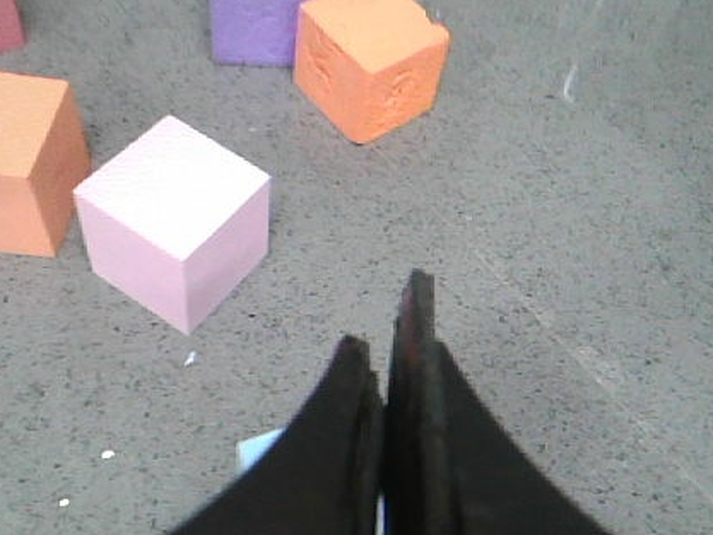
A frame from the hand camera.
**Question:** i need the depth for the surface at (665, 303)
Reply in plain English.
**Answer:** Seen from the camera, the surface at (665, 303) lies at a depth of 44.0 centimeters.

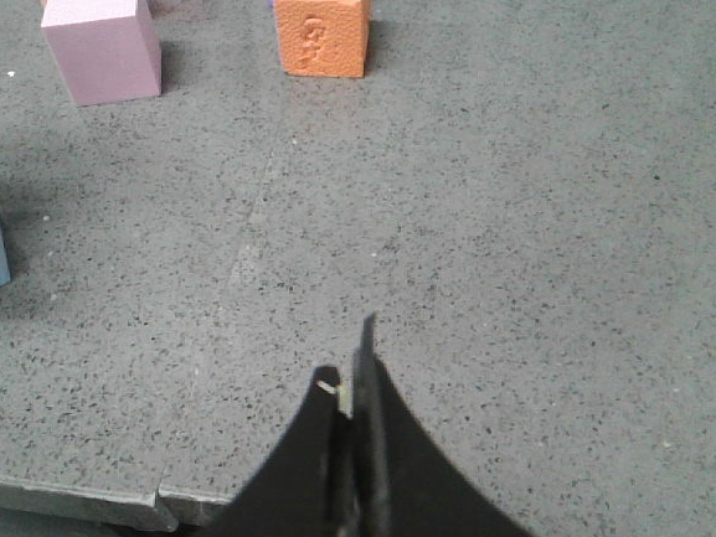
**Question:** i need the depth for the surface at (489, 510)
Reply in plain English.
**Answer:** Seen from the camera, the surface at (489, 510) lies at a depth of 7.0 centimeters.

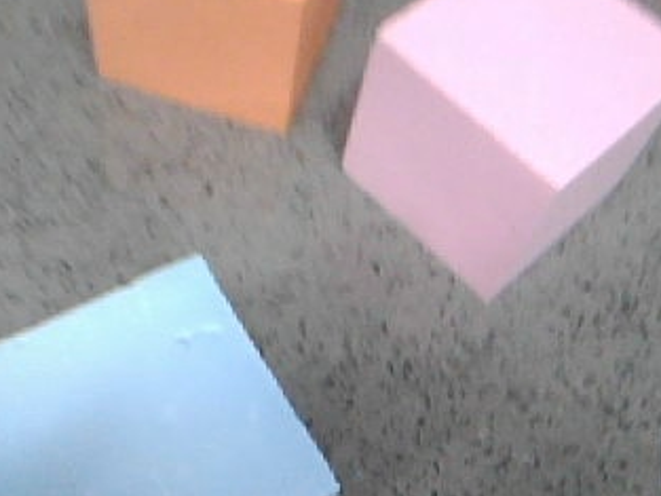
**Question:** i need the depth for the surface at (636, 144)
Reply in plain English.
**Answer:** Seen from the camera, the surface at (636, 144) lies at a depth of 28.1 centimeters.

